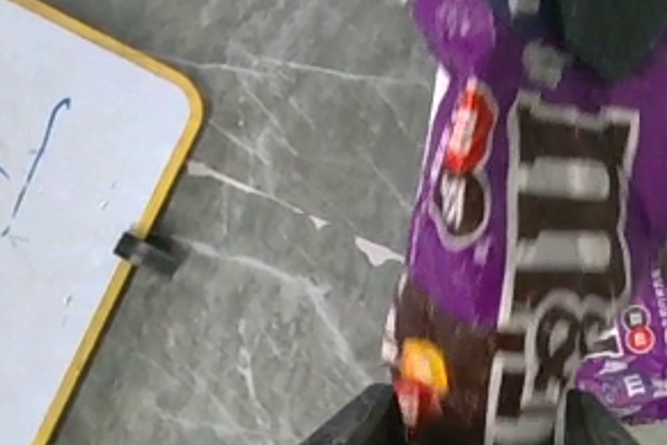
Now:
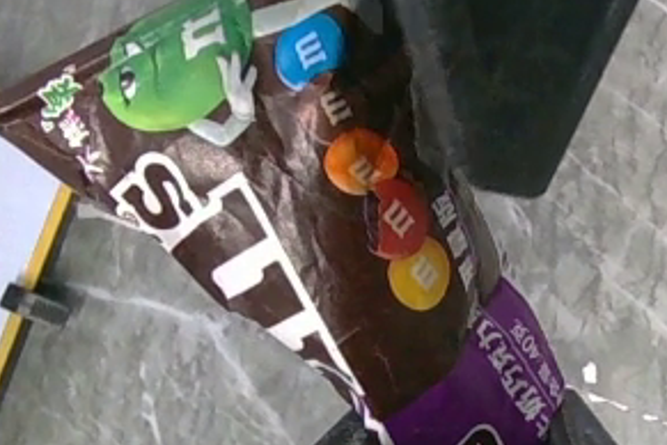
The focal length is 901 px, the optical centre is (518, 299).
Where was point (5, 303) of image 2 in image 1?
[119, 251]
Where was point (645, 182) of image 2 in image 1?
out of view
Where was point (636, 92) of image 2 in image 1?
out of view
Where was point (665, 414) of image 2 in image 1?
out of view
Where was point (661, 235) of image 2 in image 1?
out of view
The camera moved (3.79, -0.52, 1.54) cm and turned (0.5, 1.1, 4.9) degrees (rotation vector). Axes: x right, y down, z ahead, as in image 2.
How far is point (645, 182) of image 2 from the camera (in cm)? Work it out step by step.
Same point in image 1: out of view, so can't triangulate
Estimated depth ≈ 38.5 cm
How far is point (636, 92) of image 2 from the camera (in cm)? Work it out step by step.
Same point in image 1: out of view, so can't triangulate
Estimated depth ≈ 39.0 cm
